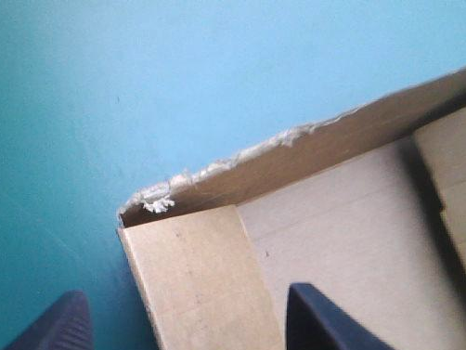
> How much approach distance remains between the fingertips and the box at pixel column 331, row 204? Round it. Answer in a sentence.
The along-axis distance from the fingertips to the box at pixel column 331, row 204 works out to 22 cm.
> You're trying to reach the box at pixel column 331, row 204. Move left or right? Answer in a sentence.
Aligning the TCP with the box at pixel column 331, row 204 requires a shift to the right.
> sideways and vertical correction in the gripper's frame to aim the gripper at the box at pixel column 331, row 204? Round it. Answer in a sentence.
The sideways and vertical offset from the gripper's axis to the box at pixel column 331, row 204 is 11 cm right and 5 cm down.
